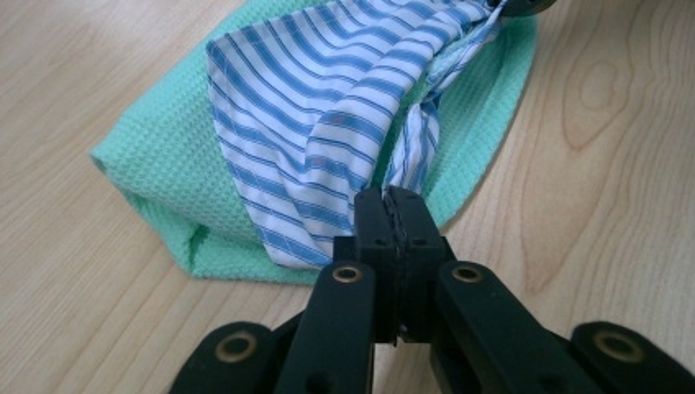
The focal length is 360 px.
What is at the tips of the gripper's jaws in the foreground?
The jaw tips are at a blue-and-white striped cloth, though it isn't clear whether they are gripping it.
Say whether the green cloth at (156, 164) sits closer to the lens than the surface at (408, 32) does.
Yep
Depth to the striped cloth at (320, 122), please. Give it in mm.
About 109 millimetres from the camera.
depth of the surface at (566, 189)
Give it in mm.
I'd say 123 millimetres.
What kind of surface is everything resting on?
A light wood-grain surface
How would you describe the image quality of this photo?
The photo is evenly lit but slightly soft and low in resolution.
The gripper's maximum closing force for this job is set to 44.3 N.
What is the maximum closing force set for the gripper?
44.3 N
